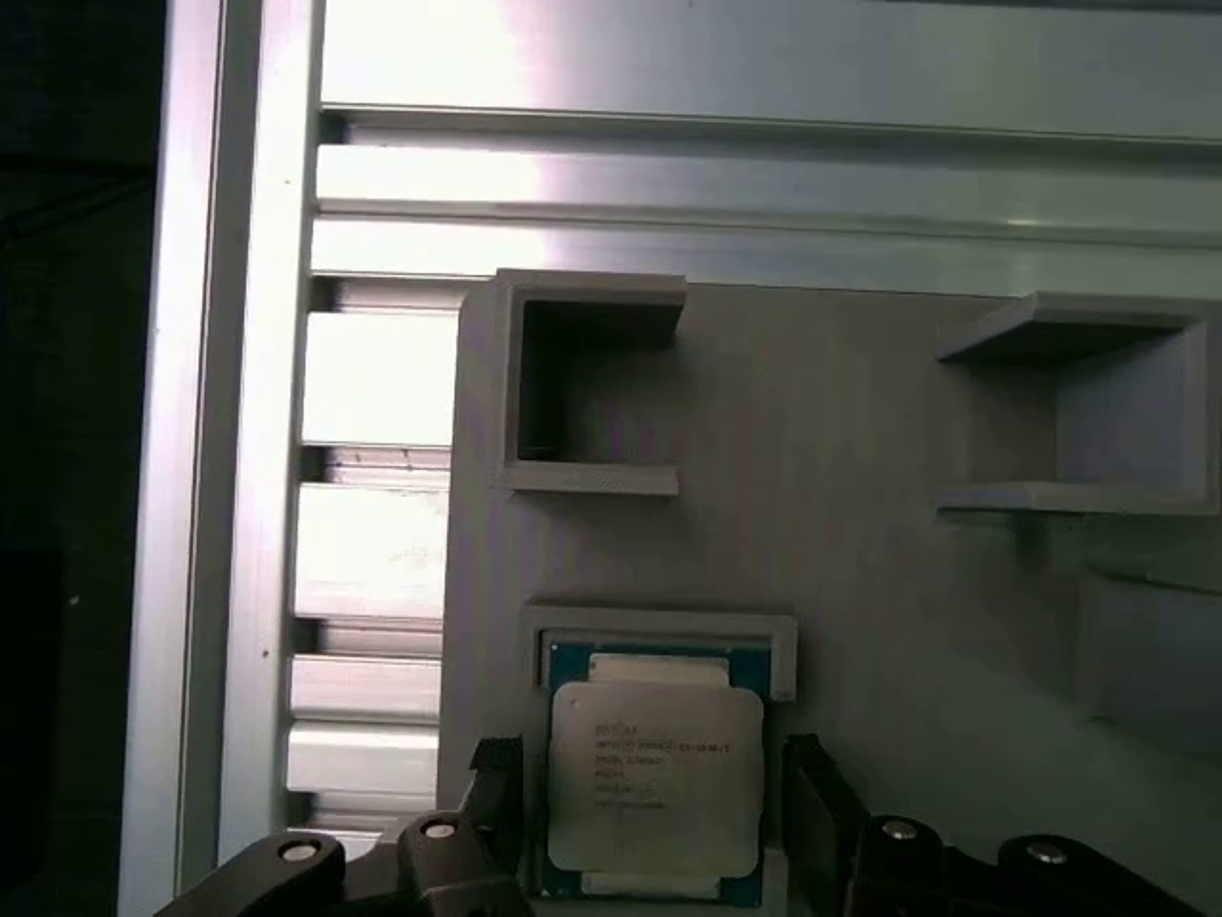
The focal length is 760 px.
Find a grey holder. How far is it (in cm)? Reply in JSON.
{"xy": [1121, 362], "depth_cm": 14.7}
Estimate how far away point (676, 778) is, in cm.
15.3
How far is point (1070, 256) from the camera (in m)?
0.177
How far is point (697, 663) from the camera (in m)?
0.156
